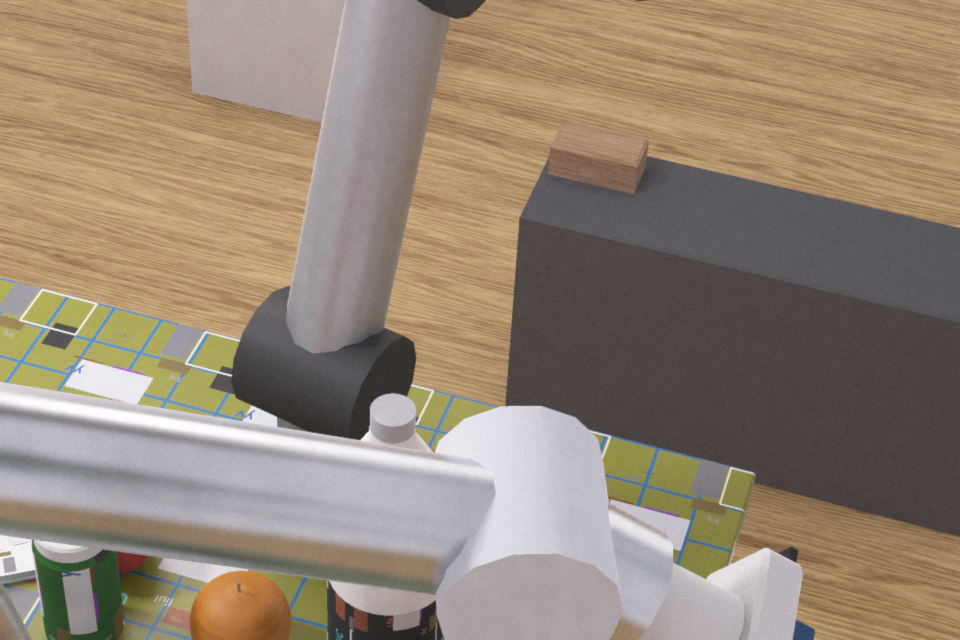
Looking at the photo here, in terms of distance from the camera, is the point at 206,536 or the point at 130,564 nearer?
the point at 206,536

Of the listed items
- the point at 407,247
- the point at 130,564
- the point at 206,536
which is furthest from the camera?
the point at 407,247

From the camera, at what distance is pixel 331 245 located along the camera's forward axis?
1.48 m

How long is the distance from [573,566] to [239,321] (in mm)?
2096

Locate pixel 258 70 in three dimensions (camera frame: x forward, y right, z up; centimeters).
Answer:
(336.5, -36.9, 41.6)

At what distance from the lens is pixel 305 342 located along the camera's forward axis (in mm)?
1518

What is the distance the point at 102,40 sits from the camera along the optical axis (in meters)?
3.55

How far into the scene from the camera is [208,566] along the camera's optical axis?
1.61 meters

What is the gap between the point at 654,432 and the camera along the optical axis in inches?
111.35

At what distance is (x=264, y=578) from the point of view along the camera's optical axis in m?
1.52

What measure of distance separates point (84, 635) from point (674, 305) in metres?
1.30

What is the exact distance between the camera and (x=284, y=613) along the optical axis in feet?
4.96

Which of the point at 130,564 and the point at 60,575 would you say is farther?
the point at 130,564

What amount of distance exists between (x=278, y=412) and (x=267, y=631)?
0.550 ft

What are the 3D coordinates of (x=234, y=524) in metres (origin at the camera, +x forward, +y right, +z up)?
(0.958, -0.116, -0.097)

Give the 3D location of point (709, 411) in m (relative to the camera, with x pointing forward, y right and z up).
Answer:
(2.769, 0.315, -0.125)

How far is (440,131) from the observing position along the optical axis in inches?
133.83

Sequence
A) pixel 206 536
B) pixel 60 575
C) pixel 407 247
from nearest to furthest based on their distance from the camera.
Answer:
pixel 206 536 → pixel 60 575 → pixel 407 247

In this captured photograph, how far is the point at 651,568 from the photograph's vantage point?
1.03m

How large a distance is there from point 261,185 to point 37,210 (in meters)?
0.36

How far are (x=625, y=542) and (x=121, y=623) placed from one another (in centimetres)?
63.4

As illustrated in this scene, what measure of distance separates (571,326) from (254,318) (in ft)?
4.08

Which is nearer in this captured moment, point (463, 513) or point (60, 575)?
point (463, 513)
